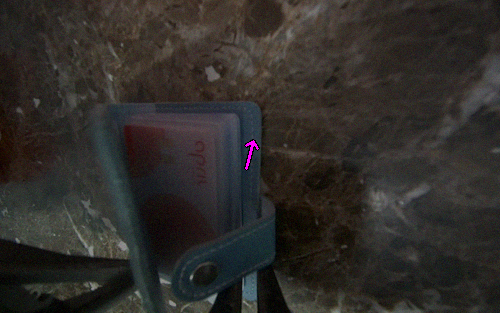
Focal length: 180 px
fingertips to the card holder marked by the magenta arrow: 6.1 centimetres.
